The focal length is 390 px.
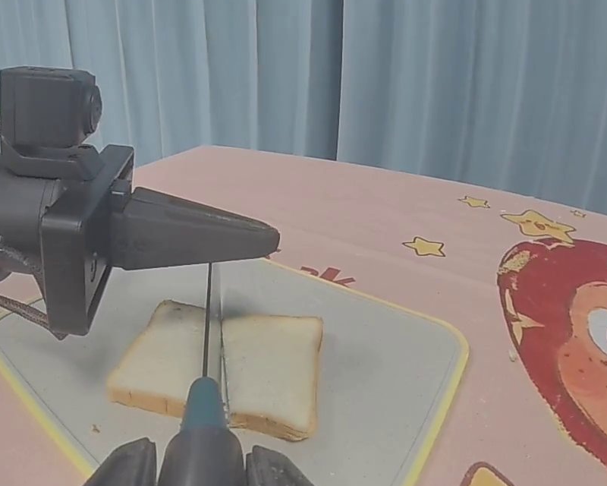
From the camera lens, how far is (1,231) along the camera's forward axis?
127 millimetres

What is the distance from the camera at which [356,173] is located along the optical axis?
543 mm

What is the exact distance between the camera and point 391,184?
0.51 metres

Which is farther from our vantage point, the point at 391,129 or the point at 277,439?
the point at 391,129

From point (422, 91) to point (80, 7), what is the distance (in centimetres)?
134.9

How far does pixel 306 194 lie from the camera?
1.516 feet

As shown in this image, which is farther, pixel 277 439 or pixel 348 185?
pixel 348 185

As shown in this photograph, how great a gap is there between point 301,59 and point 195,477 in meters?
1.09

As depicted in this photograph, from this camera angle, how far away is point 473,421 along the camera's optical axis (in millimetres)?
184

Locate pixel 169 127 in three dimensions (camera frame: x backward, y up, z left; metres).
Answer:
(-1.354, 0.430, 0.477)

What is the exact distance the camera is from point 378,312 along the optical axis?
0.26 metres

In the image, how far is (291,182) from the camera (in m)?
0.49

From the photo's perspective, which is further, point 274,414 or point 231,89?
point 231,89

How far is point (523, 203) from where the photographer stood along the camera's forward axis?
0.48m

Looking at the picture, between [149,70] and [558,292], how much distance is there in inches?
55.93

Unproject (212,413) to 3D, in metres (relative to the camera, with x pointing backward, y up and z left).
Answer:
(-0.092, -0.043, 0.021)

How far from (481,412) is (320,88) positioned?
0.99m
